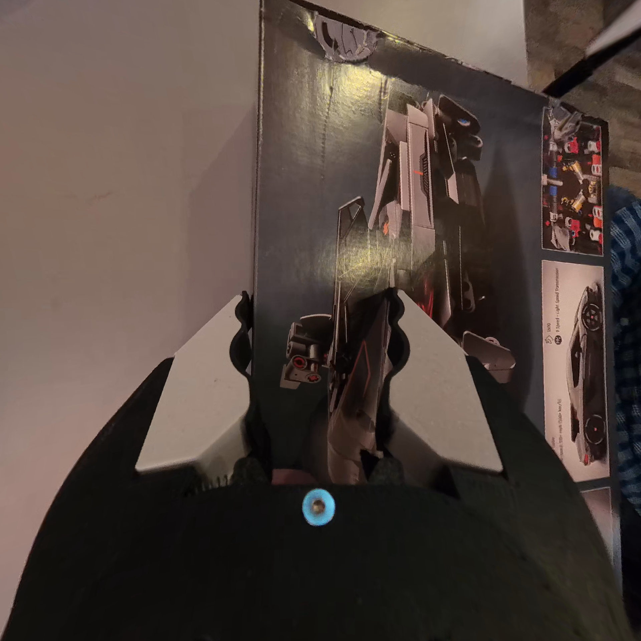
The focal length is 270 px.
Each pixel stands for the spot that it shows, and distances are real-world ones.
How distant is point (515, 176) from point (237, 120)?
0.193m

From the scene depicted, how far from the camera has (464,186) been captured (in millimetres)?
163

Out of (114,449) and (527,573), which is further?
(114,449)

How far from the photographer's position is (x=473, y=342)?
0.161 metres

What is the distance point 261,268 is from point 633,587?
676mm

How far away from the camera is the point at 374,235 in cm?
14.5

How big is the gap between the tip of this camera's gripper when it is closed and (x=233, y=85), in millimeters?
169

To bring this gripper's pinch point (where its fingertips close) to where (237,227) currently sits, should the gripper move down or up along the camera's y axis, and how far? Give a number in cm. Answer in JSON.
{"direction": "up", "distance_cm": 5.0}

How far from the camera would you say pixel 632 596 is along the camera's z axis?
1.307ft

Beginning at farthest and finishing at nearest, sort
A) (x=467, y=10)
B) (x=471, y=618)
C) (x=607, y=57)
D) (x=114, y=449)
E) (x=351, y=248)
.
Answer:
(x=607, y=57) → (x=467, y=10) → (x=351, y=248) → (x=114, y=449) → (x=471, y=618)

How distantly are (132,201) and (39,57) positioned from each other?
9.3cm

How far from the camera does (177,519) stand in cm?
4.7

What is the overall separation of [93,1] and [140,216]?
0.135 meters

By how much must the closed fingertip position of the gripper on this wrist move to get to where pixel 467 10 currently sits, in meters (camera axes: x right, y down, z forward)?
(0.142, -0.283, 0.107)

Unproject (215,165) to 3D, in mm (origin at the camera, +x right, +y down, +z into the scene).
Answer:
(-73, -107, 187)

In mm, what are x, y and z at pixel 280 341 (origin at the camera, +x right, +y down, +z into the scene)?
(-19, 10, 128)

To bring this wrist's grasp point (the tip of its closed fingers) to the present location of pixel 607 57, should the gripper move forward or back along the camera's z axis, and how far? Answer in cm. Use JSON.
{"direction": "forward", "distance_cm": 29.6}

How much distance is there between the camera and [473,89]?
166 millimetres

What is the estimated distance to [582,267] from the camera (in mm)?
186

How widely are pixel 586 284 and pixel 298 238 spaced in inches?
8.01

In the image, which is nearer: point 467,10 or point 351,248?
point 351,248

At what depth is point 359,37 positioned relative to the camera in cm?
14.4

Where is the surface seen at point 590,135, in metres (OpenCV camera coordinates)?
(0.193, -0.132, 0.192)

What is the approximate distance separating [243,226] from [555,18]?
2.294 meters

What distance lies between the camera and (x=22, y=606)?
0.136 feet

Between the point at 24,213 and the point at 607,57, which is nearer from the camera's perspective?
the point at 24,213

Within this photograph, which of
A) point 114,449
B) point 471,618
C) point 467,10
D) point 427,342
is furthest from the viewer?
point 467,10
